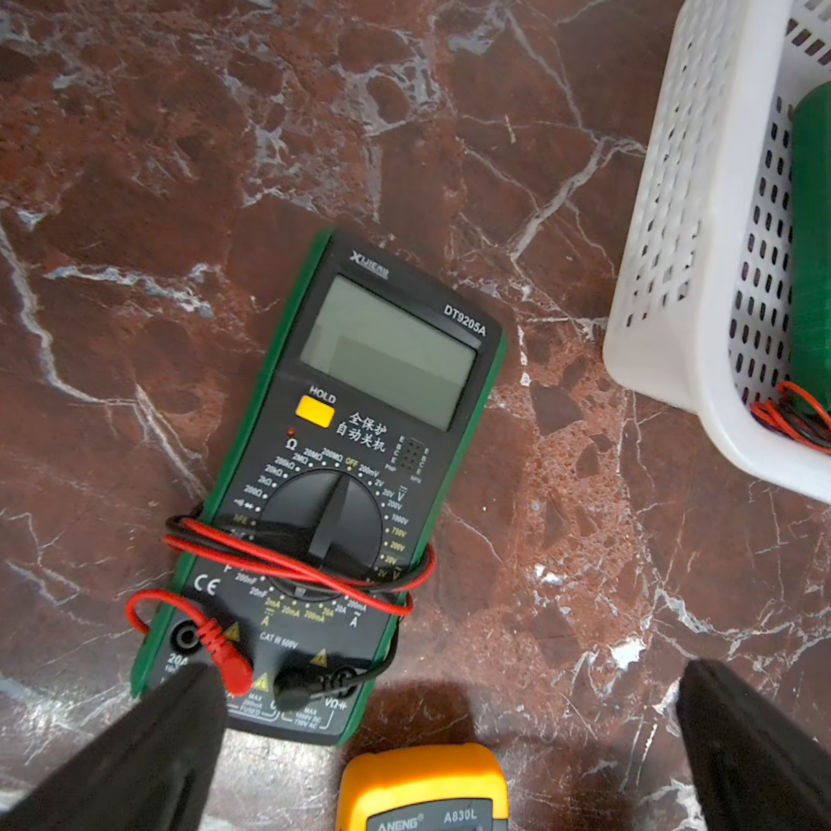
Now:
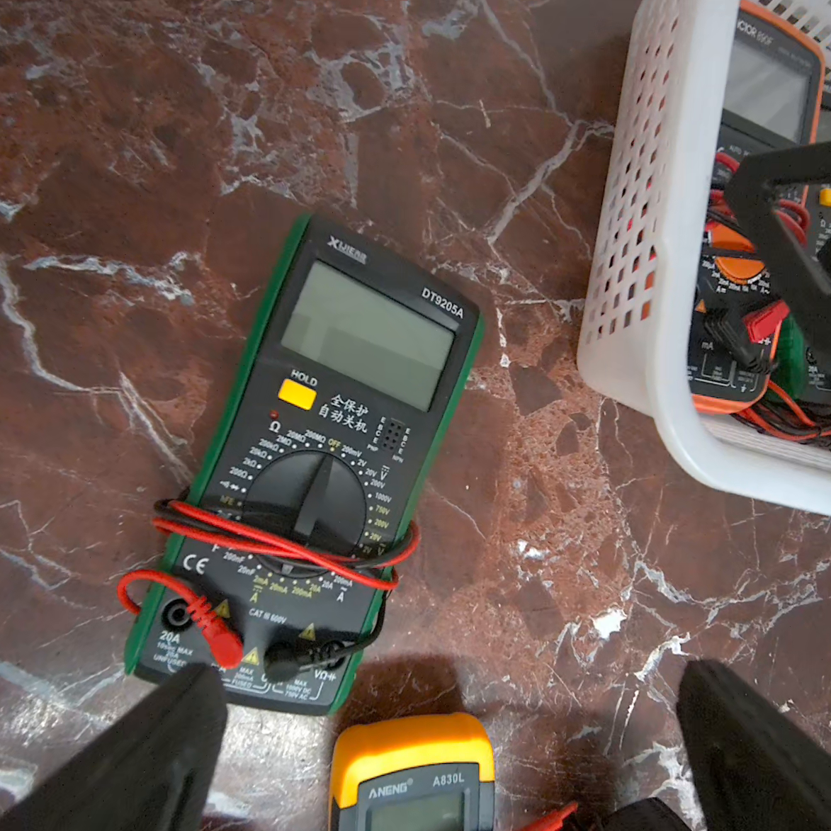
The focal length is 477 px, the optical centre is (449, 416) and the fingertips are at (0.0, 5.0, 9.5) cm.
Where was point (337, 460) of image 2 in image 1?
[354, 479]
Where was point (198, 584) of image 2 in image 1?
[209, 606]
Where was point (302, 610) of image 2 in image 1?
[314, 635]
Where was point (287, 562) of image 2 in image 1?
[300, 585]
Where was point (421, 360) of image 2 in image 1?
[441, 378]
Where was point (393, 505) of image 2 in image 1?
[410, 527]
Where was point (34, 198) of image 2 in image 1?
[56, 207]
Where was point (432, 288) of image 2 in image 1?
[454, 305]
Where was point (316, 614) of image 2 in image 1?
[328, 639]
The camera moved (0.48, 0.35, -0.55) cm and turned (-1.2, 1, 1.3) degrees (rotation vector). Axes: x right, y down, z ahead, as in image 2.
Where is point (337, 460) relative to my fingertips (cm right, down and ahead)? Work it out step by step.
In image 1: (354, 479)
Lens distortion: small
Without the rotation = (354, 479) rotated by (1.2, -1, -1.3) degrees = (347, 471)
Parallax in y = 471 - 460 = 11 px
Pixels from centre = 471 - 416 = 55 px
Depth = (focal length × move down - pixels from centre × move ahead) / parallax = (477 × 0.35 - 55 × (-0.55)) / 11 = (166.95 - (-30.25)) / 11 = 197.2 / 11 = 17.9 cm
Right of the camera ≈ -4.2 cm
Down from the camera ≈ 1.5 cm
From the fingertips = (right, down, depth) - fingertips = (-4.2, 1.5, 17.9) - (0.0, 5.0, 9.5) = (-4.2, -3.5, 8.4) cm
Is that point where the fingertips would close? no
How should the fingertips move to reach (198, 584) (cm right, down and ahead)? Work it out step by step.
In image 1: (209, 606)
Lens distortion: small, but non-square pixels can throw off triangulation
Depth ≈ 16.5 cm
Right of the camera ≈ -8.7 cm
Down from the camera ≈ 5.5 cm
From the fingertips = (right, down, depth) - fingertips = (-8.7, 5.5, 16.5) - (0.0, 5.0, 9.5) = (-8.7, 0.5, 7.0) cm
Is that point where the fingertips would close? no
